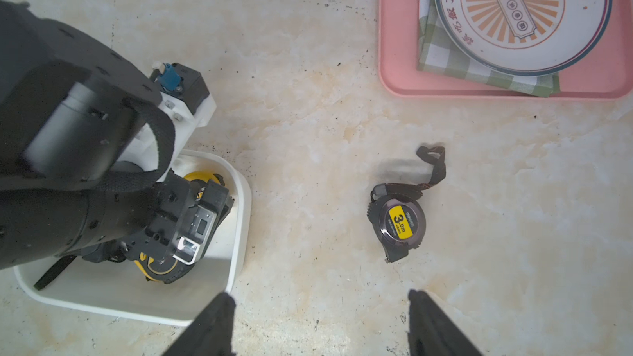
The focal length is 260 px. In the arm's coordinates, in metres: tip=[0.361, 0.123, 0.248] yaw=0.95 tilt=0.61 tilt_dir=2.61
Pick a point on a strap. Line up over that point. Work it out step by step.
Strap: at (162, 126)
Where the gripper would land: (336, 219)
Error right in the image ≈ -0.092 m
Error up in the image ≈ 0.066 m
Image right, in the arm's axes = (cos(yaw), sin(yaw)) = (cos(0.95), sin(0.95)) = (0.582, 0.813)
Image up, in the arm's axes = (-sin(yaw), cos(yaw)) = (-0.813, 0.582)
Move = error right × image right + error up × image up = -0.092 × (0.582, 0.813) + 0.066 × (-0.813, 0.582) = (-0.107, -0.036) m
Target = tip + move = (0.361, 0.123) + (-0.107, -0.036) = (0.254, 0.087) m
Length of the move = √((-0.107)² + (-0.036)²) = 0.113 m
Lined up before moving (within 0.02 m)? 0.113 ≥ 0.02, so no
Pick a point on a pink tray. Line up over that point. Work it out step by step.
Pink tray: at (603, 78)
Where the gripper would land: (336, 219)
Error right in the image ≈ 0.319 m
Error up in the image ≈ 0.161 m
Image right, in the arm's axes = (cos(yaw), sin(yaw)) = (cos(0.95), sin(0.95)) = (0.582, 0.813)
Image up, in the arm's axes = (-sin(yaw), cos(yaw)) = (-0.813, 0.582)
Move = error right × image right + error up × image up = 0.319 × (0.582, 0.813) + 0.161 × (-0.813, 0.582) = (0.055, 0.353) m
Target = tip + move = (0.361, 0.123) + (0.055, 0.353) = (0.416, 0.476) m
Length of the move = √(0.055² + 0.353²) = 0.357 m
Lined up before moving (within 0.02 m)? 0.357 ≥ 0.02, so no
